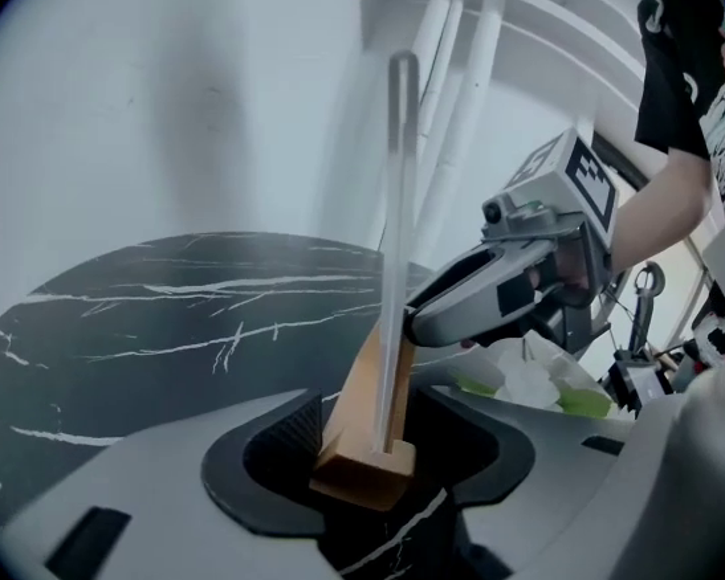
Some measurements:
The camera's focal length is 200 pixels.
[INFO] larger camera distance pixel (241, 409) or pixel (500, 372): pixel (500, 372)
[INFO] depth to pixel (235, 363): 12.6 centimetres
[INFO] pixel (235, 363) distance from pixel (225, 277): 13.7 centimetres
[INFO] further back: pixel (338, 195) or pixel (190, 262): pixel (338, 195)
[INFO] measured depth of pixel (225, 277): 21.9 centimetres
